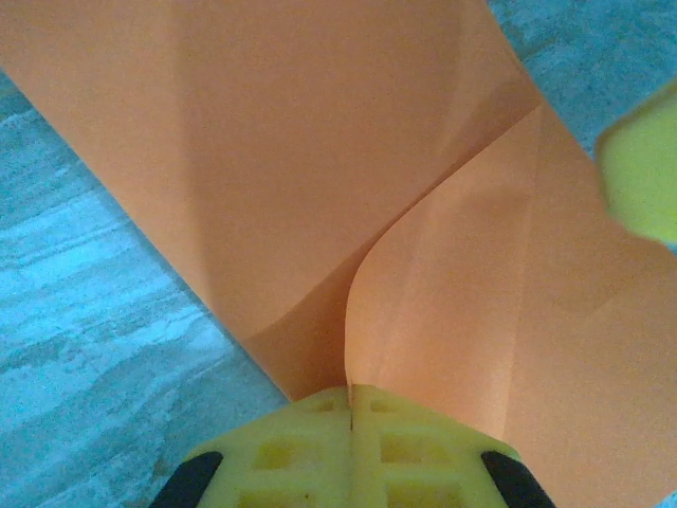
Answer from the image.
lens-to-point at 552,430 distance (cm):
10.8
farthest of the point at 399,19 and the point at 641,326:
point at 641,326
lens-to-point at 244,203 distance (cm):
8.5
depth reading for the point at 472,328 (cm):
10.0
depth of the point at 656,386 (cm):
11.7
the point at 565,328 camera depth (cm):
10.7
